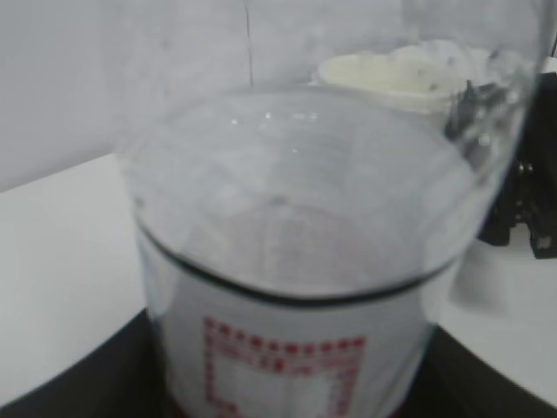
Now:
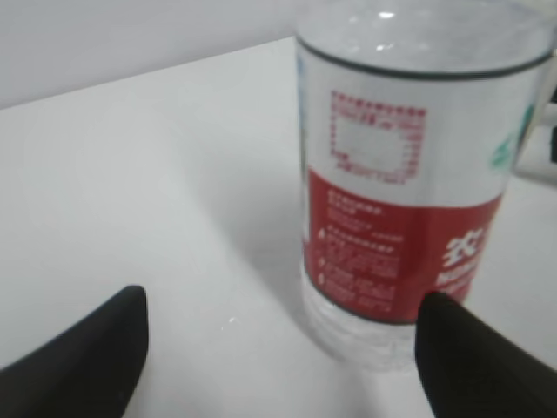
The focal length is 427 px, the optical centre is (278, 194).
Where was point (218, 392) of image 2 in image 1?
out of view
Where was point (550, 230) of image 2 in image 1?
[462, 333]
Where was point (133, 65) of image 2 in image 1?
out of view
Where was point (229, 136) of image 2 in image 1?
[94, 269]
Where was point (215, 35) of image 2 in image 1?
[77, 135]
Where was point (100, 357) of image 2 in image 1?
on the gripper
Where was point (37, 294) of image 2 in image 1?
out of view
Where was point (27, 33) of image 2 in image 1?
out of view
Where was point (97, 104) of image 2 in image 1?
out of view
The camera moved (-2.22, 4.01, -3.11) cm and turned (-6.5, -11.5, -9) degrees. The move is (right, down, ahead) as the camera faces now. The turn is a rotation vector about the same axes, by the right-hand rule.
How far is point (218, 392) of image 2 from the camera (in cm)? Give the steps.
Same point in image 1: out of view, so can't triangulate
Estimated depth ≈ 15.3 cm
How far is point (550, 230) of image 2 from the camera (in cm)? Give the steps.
Same point in image 1: (462, 333)
Lens distortion: small
Corrected for the turn = (462, 333) rotated by (6.5, 11.5, 9) degrees = (542, 329)
Parallax in y = 329 − 230 = 99 px
Pixels from centre = 329 − 194 = 135 px
Depth = (focal length × move down − pixels from centre × move ahead) / parallax = (427 × 4.01 − 135 × (-3.11)) / 99 = (1712.27 − (-419.85)) / 99 = 2132.12 / 99 = 21.5 cm
